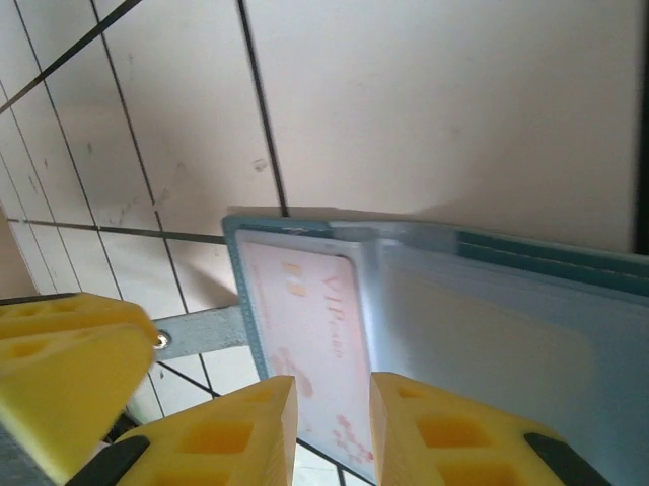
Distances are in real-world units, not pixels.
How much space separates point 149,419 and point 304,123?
1.130 ft

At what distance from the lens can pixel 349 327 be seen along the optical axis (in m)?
0.127

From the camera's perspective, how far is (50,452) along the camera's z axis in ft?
0.321

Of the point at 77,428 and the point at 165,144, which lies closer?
the point at 77,428

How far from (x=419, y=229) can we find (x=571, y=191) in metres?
0.036

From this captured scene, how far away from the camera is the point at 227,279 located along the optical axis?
0.183 m

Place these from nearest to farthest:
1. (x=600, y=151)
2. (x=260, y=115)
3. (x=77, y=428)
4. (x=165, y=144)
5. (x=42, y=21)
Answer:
(x=600, y=151) < (x=77, y=428) < (x=260, y=115) < (x=165, y=144) < (x=42, y=21)

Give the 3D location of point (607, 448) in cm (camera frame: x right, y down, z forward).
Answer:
(6.5, 4.6, 9.1)

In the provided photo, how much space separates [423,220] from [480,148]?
0.024 metres

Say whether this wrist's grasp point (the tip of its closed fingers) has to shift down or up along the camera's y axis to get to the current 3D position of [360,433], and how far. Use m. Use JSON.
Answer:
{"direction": "down", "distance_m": 0.033}

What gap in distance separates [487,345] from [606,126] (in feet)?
0.192

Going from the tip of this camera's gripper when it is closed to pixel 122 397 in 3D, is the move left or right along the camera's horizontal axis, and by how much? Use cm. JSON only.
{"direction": "left", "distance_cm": 6.0}

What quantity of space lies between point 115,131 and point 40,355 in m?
0.143

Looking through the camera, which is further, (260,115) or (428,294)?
(260,115)

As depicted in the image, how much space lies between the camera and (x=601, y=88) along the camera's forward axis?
72 mm

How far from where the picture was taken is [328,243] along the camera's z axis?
12.2 cm

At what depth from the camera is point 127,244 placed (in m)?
0.251

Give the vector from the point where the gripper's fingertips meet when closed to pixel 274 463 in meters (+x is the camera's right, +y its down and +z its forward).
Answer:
(-0.010, 0.000, -0.029)

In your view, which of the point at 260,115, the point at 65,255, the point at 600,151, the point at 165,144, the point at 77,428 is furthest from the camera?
the point at 65,255

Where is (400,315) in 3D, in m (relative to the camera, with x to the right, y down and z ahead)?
(0.022, 0.020, 0.118)

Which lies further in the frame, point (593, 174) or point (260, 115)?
point (260, 115)

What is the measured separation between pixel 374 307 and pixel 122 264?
212mm

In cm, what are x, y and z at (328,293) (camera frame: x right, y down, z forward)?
(0.1, 1.5, 12.8)

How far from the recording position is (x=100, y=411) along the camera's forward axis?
0.108 meters

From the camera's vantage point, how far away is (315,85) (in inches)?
4.47

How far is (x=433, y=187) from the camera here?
10.0cm

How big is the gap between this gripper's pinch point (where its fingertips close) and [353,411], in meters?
0.055
